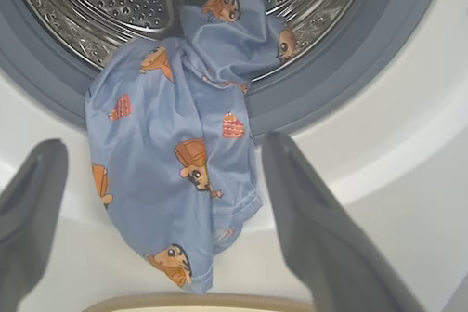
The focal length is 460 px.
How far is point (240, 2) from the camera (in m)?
0.45
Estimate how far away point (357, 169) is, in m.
0.38
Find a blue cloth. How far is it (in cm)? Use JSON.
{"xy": [166, 112], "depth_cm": 35.9}
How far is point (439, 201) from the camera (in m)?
0.39
